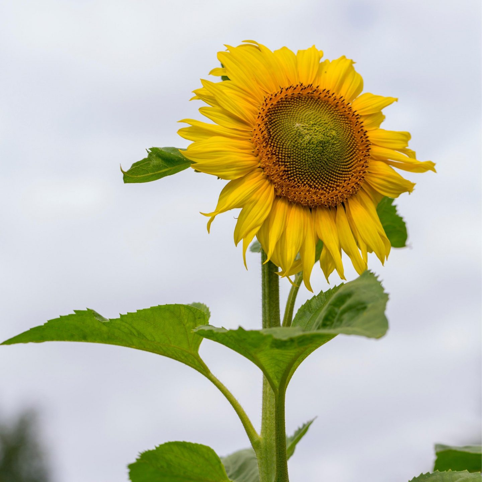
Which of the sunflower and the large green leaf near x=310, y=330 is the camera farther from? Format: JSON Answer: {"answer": "sunflower"}
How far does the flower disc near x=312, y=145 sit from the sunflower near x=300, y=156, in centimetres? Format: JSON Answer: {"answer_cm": 1.4}
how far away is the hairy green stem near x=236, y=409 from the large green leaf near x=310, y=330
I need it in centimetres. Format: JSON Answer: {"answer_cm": 10.9}
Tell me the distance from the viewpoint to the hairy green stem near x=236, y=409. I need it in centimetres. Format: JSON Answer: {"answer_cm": 63.5}
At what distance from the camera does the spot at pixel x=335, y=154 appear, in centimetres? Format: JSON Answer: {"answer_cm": 67.6}
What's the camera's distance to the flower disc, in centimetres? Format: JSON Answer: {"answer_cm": 67.3}
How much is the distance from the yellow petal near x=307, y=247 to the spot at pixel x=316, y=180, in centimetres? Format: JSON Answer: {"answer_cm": 5.8}
